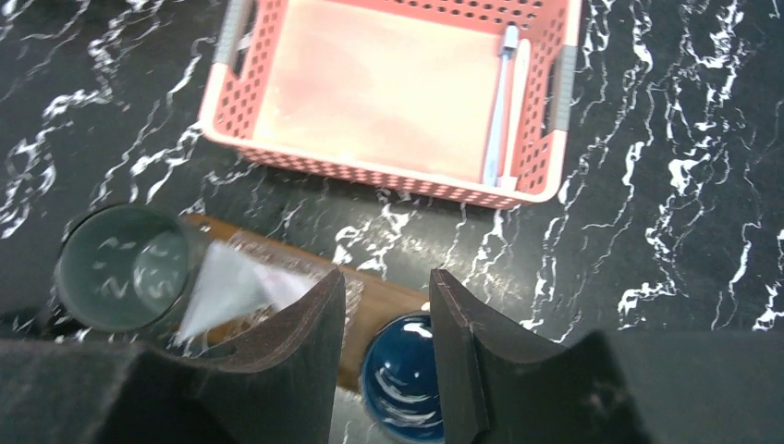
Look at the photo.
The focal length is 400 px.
- finger-to-basket @ (388, 176) gap: 8.0 inches.
